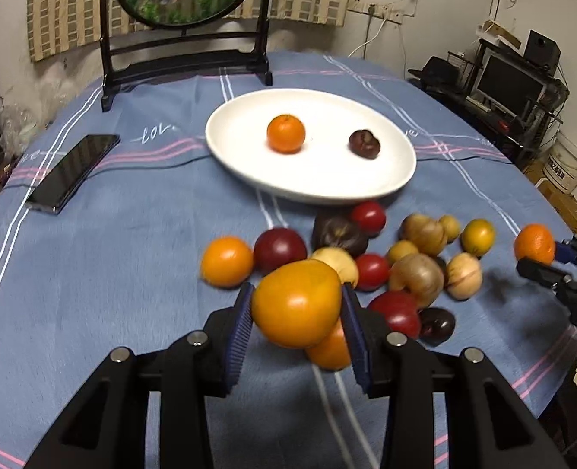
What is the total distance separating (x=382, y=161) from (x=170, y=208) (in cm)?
25.4

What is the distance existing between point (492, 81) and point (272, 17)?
4.199ft

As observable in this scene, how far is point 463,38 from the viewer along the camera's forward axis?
99.8 cm

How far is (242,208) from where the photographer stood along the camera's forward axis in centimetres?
24.6

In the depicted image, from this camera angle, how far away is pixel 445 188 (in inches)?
11.86

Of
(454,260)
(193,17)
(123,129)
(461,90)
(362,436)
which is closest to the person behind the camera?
(362,436)

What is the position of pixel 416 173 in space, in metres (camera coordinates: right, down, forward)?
(0.169, -0.078, 0.314)

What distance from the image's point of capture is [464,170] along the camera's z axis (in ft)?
1.110

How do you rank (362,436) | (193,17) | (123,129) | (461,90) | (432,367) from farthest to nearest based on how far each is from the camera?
1. (461,90)
2. (193,17)
3. (123,129)
4. (362,436)
5. (432,367)

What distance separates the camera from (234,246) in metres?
0.180

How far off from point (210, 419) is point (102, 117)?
481 millimetres

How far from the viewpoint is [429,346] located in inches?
6.66

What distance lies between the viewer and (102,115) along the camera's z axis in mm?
359

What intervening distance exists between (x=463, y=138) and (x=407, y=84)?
0.269 meters

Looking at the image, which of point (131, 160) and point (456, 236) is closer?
point (456, 236)

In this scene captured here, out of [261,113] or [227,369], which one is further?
[261,113]

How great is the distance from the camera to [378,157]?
320 millimetres

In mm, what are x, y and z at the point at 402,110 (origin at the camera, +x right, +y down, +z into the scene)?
(223, -239, 443)

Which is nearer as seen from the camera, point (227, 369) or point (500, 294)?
point (227, 369)

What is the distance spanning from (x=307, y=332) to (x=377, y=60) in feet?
4.826

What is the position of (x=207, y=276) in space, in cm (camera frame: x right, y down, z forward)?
(-5.7, 3.0, 17.8)

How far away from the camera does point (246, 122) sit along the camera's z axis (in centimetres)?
33.3

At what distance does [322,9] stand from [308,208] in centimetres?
107.9
